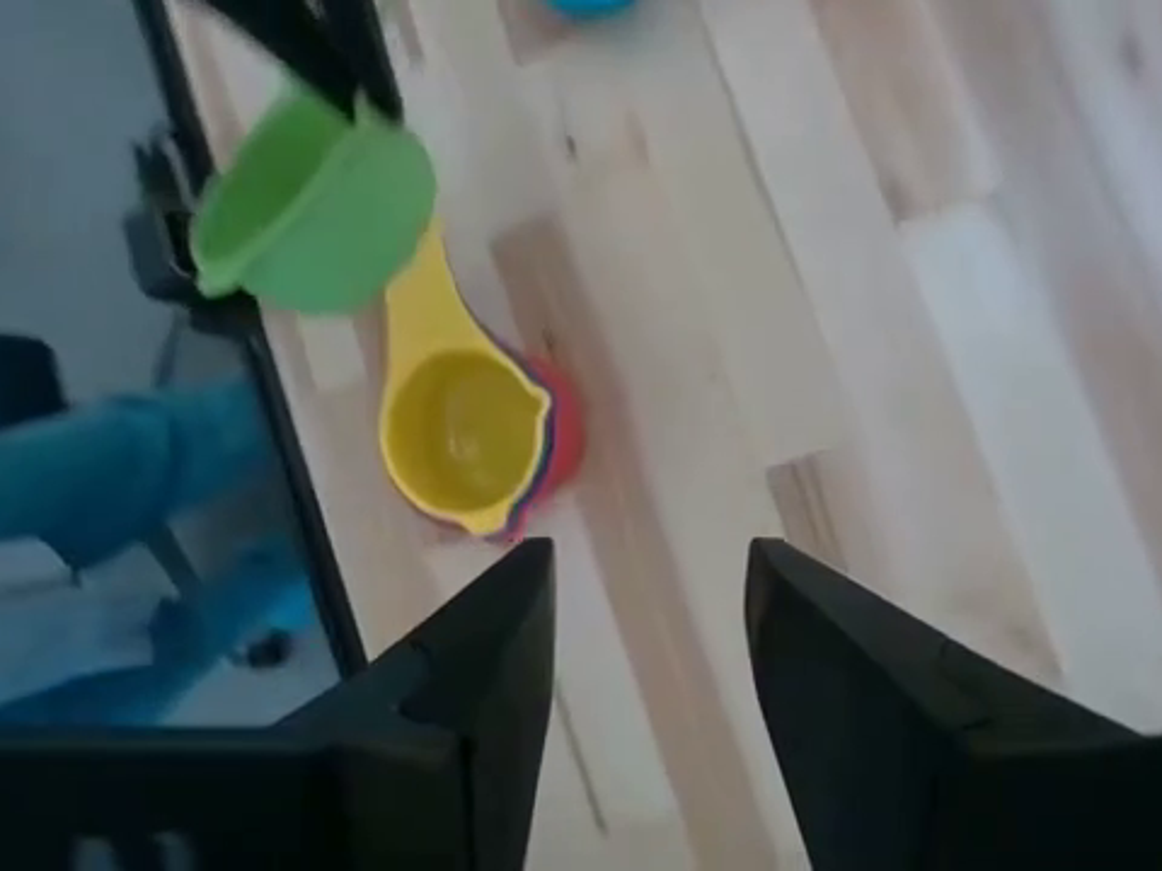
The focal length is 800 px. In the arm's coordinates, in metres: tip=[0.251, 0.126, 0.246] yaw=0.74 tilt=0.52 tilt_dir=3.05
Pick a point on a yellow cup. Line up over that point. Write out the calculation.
Yellow cup: pixel (456, 436)
Going straight down, the gripper lands at: (819, 494)
Gap right in the picture ≈ -0.163 m
Gap up in the picture ≈ 0.026 m
Picture right, in the arm's axes = (cos(yaw), sin(yaw)) = (cos(0.74), sin(0.74)) = (0.738, 0.674)
Picture up, in the arm's axes = (-sin(yaw), cos(yaw)) = (-0.674, 0.738)
Move = gap right · picture right + gap up · picture up = -0.163 · (0.738, 0.674) + 0.026 · (-0.674, 0.738) = (-0.138, -0.091) m
Target = tip + move = (0.251, 0.126) + (-0.138, -0.091) = (0.113, 0.035) m
Distance to move = √((-0.138)² + (-0.091)²) = 0.165 m
Lined up to begin with (within 0.02 m)? 0.165 ≥ 0.02, so no
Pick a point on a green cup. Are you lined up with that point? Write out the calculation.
Green cup: pixel (313, 199)
Going straight down, the gripper lands at: (819, 494)
Gap right in the picture ≈ -0.106 m
Gap up in the picture ≈ 0.081 m
Picture right, in the arm's axes = (cos(yaw), sin(yaw)) = (cos(0.74), sin(0.74)) = (0.738, 0.674)
Picture up, in the arm's axes = (-sin(yaw), cos(yaw)) = (-0.674, 0.738)
Move = gap right · picture right + gap up · picture up = -0.106 · (0.738, 0.674) + 0.081 · (-0.674, 0.738) = (-0.133, -0.012) m
Target = tip + move = (0.251, 0.126) + (-0.133, -0.012) = (0.118, 0.114) m
Distance to move = √((-0.133)² + (-0.012)²) = 0.134 m
Lined up (within 0.02 m)? 0.134 ≥ 0.02, so no
